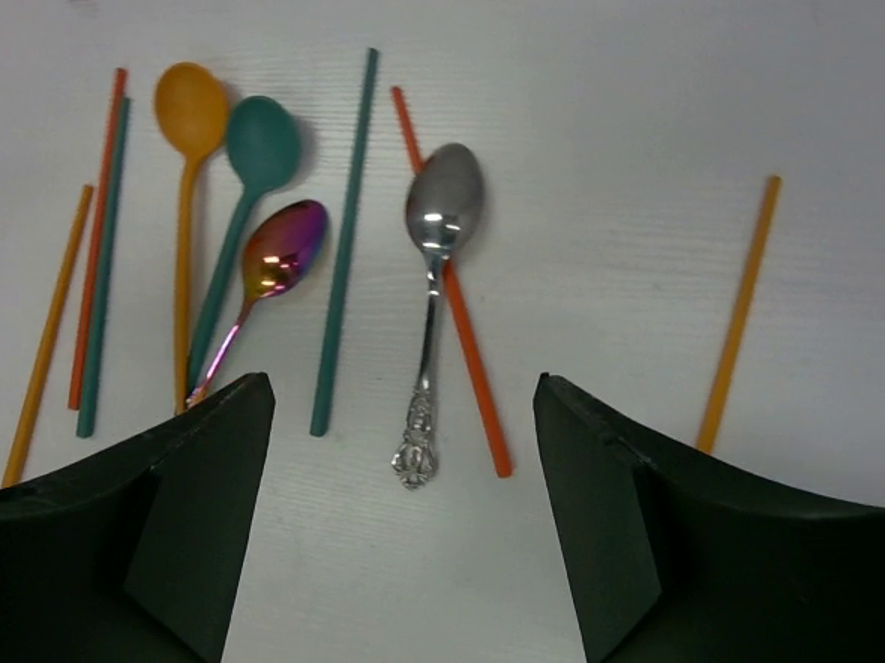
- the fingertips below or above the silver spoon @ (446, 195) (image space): below
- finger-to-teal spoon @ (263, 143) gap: 6.8 inches
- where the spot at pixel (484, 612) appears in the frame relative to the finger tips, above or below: below
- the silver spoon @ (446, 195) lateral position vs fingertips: right: 0.8 inches
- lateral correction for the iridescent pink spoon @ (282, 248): left
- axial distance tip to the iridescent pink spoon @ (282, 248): 4.8 inches
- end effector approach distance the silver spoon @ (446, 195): 4.9 inches
